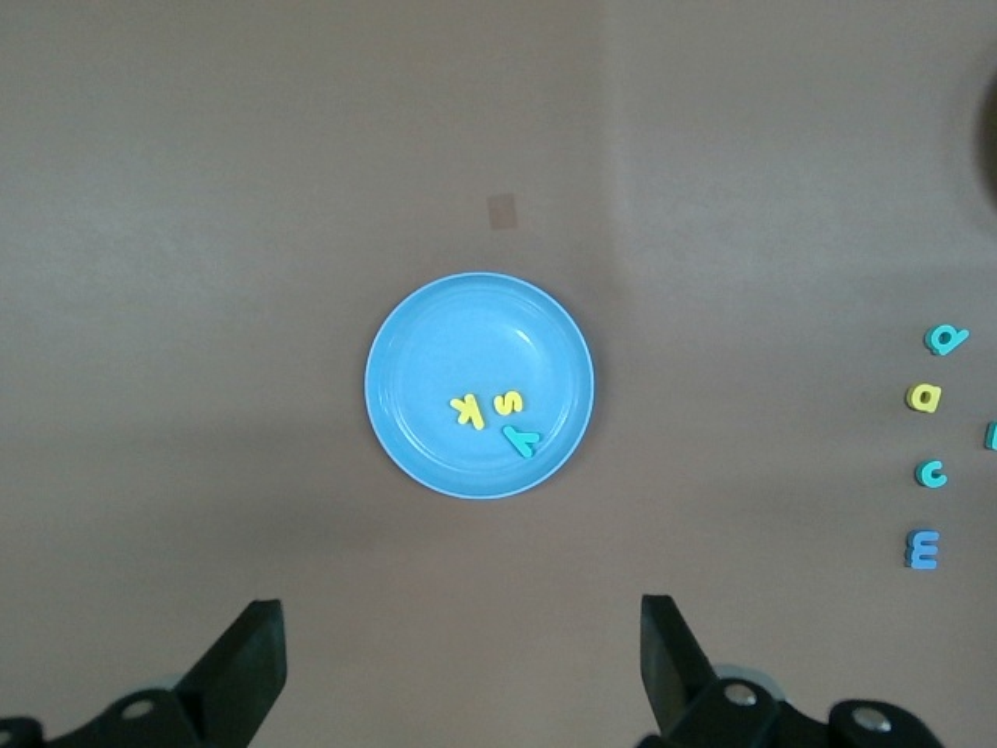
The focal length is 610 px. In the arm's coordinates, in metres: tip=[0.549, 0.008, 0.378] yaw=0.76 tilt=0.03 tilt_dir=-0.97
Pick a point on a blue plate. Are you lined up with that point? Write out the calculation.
Blue plate: at (479, 382)
Where the gripper would land: (494, 402)
Gap right in the image ~ -0.013 m
Gap up in the image ~ 0.018 m
Image right, in the arm's axes = (cos(yaw), sin(yaw)) = (cos(0.76), sin(0.76)) = (0.725, 0.689)
Image up, in the arm's axes = (-sin(yaw), cos(yaw)) = (-0.689, 0.725)
Move = gap right * image right + gap up * image up = -0.013 * (0.725, 0.689) + 0.018 * (-0.689, 0.725) = (-0.022, 0.004) m
New position = tip + move = (0.549, 0.008) + (-0.022, 0.004) = (0.527, 0.012) m
Distance to move = sqrt((-0.022)**2 + 0.004**2) = 0.022 m
Lined up (within 0.02 m)? 0.022 >= 0.02, so no
